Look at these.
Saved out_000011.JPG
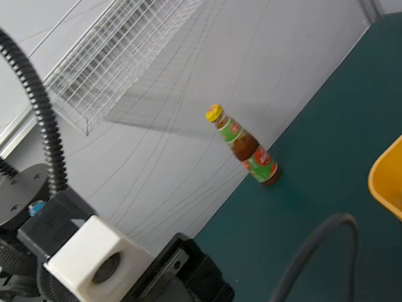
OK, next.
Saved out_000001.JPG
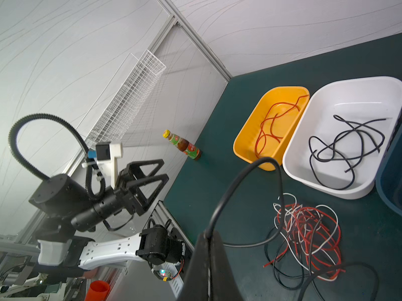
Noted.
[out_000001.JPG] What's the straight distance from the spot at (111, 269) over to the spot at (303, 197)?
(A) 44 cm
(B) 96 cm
(B)
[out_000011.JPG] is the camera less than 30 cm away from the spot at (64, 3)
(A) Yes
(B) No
(B)
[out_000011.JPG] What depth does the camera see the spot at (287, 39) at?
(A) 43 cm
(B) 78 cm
(B)
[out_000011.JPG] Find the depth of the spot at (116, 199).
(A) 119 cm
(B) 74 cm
(B)
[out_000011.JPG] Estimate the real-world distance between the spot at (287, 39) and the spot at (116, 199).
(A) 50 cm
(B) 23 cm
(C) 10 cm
(A)
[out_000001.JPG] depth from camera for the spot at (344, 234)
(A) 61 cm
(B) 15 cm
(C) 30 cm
(C)
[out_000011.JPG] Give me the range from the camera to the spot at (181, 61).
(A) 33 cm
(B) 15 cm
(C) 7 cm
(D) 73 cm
(D)
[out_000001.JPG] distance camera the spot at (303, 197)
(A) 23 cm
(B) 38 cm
(B)
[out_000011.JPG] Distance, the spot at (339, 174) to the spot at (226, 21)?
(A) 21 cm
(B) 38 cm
(B)
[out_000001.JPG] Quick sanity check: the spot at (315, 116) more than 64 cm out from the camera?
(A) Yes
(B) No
(B)
